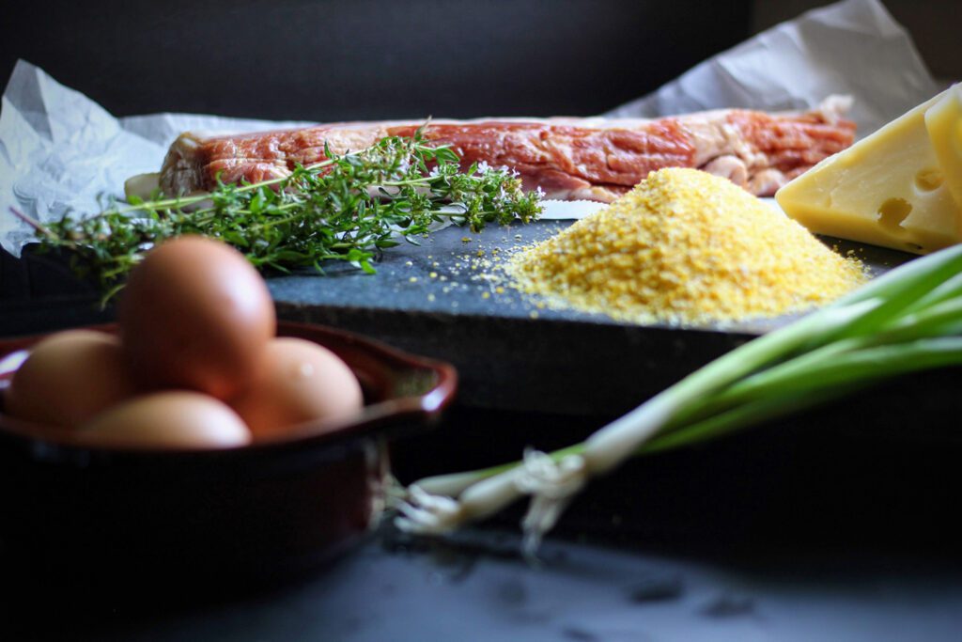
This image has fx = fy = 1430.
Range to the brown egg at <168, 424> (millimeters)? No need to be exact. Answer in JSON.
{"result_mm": 367}
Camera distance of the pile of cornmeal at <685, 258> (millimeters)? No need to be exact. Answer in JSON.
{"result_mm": 463}
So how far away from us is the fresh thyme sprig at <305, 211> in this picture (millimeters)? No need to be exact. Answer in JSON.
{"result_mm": 501}
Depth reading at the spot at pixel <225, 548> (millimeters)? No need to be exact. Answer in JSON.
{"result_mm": 377}
